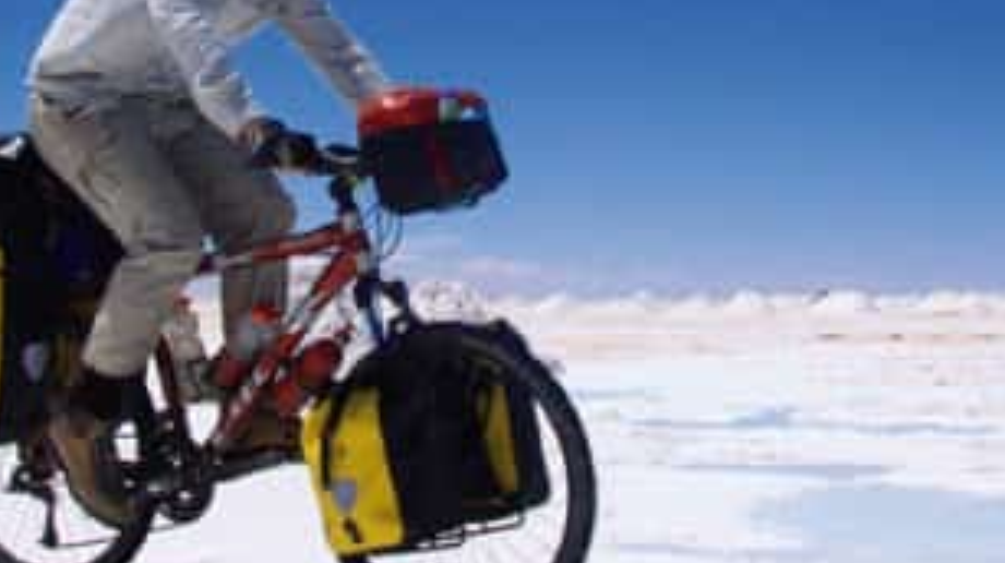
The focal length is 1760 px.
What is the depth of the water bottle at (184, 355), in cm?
505.5
